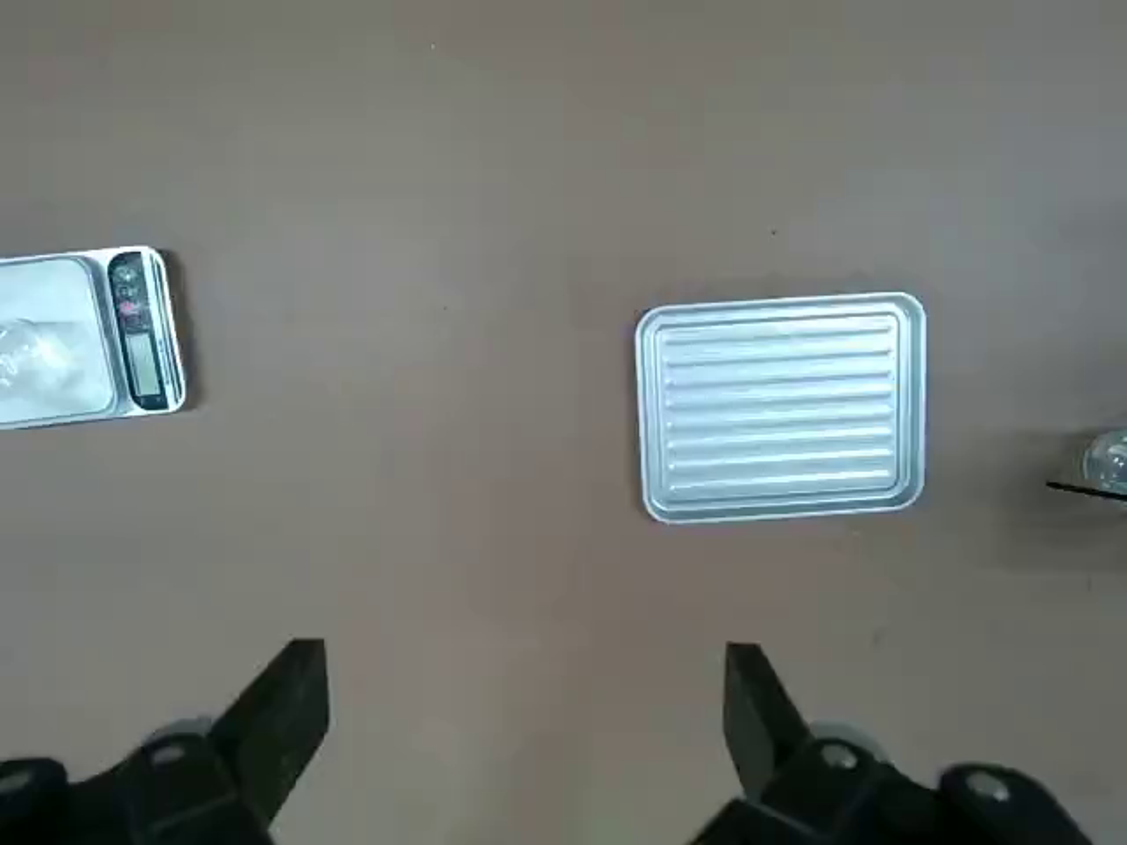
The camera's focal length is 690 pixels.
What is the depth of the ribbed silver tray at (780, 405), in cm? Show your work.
Real span ≈ 25.7 cm
Edges: (640, 414), (923, 400)
Span in pixels = √((923 − 640)² + (414 − 400)²) = 283 px
Distance from the camera = focal length × real span ÷ span in pixels = 690 × 25.7 ÷ 283 = 62.7 cm
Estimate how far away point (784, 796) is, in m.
0.086
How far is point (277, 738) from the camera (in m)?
0.117
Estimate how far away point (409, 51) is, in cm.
58.3
